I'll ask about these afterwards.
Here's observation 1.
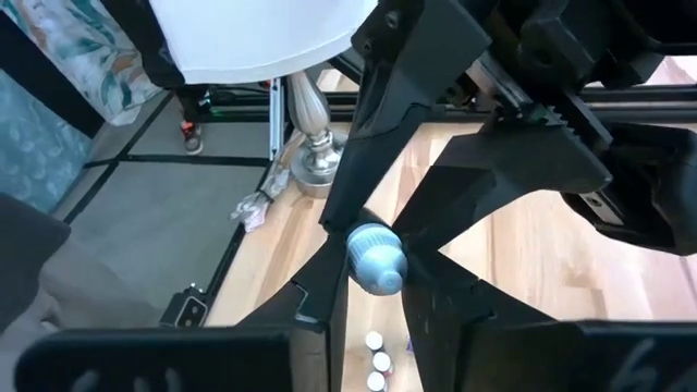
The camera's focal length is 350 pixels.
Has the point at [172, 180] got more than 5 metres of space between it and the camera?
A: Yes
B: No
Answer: B
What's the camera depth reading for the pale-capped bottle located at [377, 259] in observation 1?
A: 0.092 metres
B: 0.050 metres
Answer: A
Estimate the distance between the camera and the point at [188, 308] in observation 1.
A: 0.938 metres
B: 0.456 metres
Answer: B
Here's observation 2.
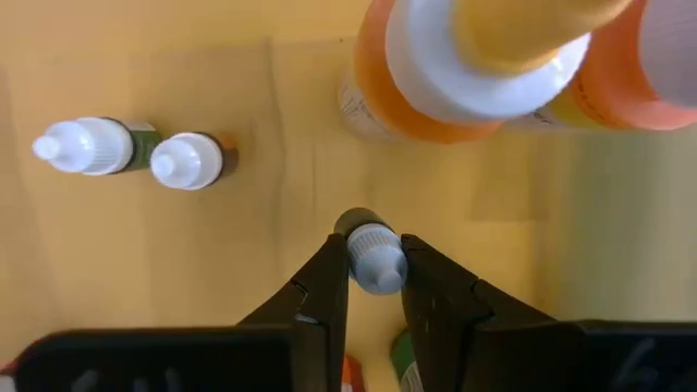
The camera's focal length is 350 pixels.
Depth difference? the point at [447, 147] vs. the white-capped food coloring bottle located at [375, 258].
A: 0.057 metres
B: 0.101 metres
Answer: A
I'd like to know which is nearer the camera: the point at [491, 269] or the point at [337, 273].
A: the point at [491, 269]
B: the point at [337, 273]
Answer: B
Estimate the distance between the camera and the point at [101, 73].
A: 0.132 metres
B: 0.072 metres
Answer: A
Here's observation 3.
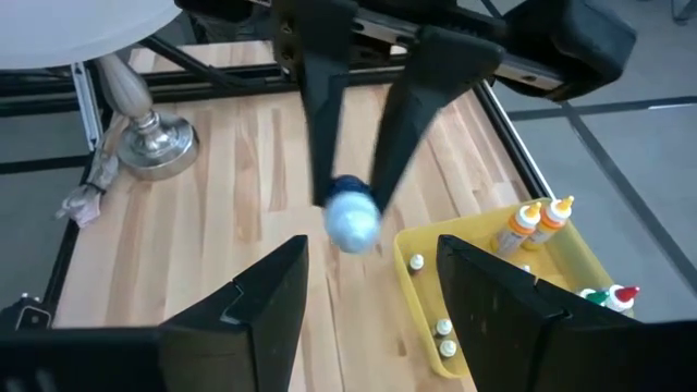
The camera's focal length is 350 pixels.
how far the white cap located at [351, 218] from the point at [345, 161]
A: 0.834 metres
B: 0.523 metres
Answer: B
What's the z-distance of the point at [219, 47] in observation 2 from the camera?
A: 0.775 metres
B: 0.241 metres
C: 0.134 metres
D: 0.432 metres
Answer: C
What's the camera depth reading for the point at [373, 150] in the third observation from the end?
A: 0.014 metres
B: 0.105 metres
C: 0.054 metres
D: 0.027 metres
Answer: B
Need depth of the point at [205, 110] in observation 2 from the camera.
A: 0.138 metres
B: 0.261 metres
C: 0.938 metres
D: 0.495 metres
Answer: A
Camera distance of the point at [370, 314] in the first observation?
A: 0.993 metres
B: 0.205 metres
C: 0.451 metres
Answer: C
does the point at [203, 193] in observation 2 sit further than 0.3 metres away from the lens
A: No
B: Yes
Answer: A
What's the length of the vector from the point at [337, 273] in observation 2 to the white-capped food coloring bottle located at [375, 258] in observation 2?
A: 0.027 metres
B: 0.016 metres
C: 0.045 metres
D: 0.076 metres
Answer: B
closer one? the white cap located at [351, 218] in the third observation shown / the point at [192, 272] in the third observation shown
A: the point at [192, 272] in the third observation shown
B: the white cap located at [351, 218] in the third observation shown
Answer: B
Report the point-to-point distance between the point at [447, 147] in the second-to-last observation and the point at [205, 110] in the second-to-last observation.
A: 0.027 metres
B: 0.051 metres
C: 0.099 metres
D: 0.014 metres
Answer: C
